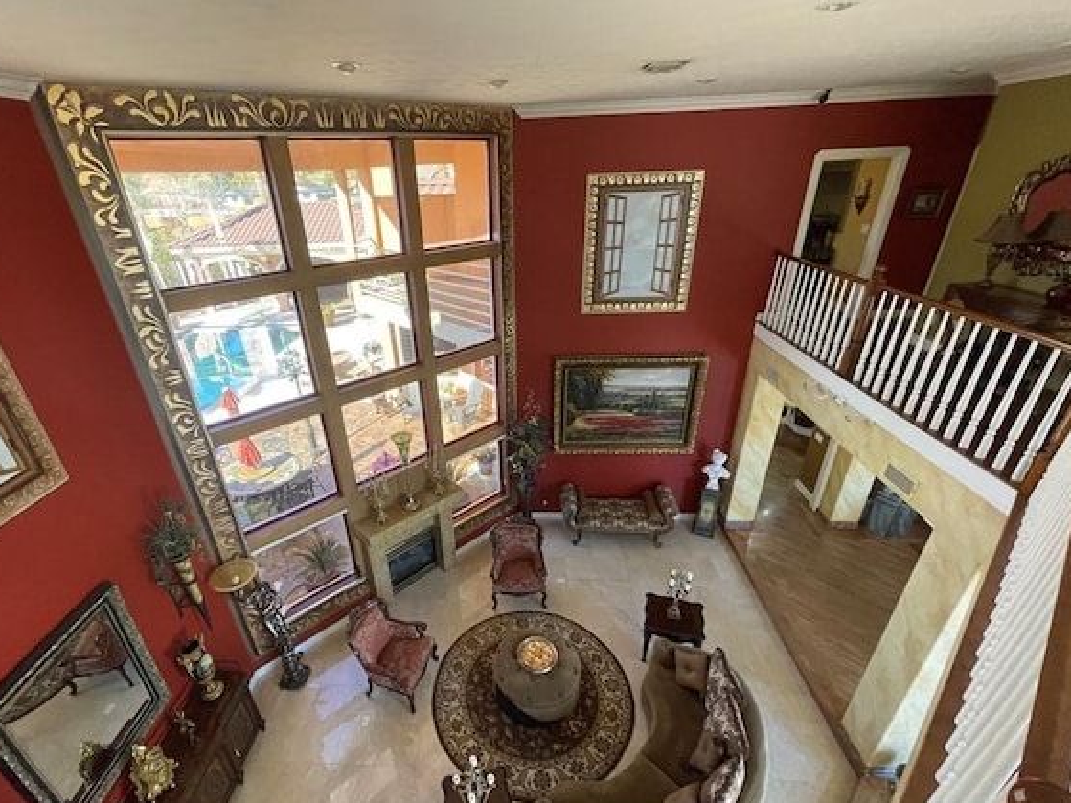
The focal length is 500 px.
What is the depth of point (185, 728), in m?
3.643
